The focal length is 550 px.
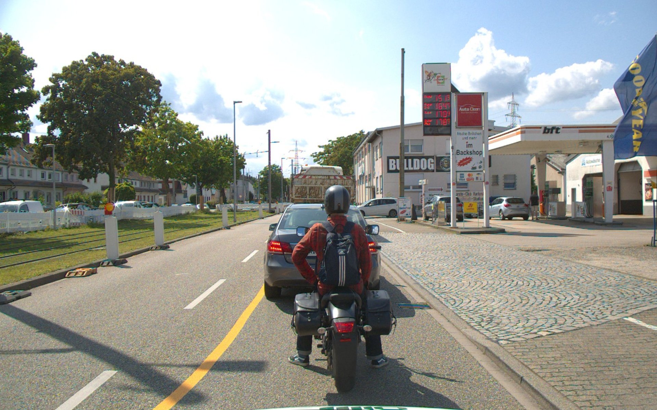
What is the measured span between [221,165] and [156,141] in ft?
67.4

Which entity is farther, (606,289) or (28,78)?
(28,78)

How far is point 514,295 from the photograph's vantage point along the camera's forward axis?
866 centimetres

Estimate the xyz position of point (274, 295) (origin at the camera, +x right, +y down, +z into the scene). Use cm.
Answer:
(-92, 139, 861)

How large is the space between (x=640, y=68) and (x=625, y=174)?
29354mm

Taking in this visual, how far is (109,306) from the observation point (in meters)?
8.41

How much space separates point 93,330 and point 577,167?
48.1 metres

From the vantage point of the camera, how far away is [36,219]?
2909 cm

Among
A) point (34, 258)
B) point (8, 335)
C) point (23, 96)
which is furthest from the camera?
point (23, 96)

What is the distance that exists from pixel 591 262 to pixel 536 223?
60.6 ft

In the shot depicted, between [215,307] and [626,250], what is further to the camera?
[626,250]

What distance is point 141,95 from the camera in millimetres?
45229

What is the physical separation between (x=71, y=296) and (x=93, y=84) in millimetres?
33555

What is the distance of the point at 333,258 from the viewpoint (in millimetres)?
4560

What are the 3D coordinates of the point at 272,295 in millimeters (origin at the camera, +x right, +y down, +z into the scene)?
(-965, 1410, 8700)

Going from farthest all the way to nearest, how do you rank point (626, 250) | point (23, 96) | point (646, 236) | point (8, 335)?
1. point (23, 96)
2. point (646, 236)
3. point (626, 250)
4. point (8, 335)

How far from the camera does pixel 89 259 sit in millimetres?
14661

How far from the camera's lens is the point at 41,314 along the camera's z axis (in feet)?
26.1

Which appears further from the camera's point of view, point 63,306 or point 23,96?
point 23,96

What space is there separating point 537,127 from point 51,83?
33.4 metres

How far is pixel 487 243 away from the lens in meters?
17.7

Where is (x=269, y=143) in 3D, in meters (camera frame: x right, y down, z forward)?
(-8.08, -7.02, 69.86)

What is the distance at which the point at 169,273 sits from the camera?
1211 centimetres
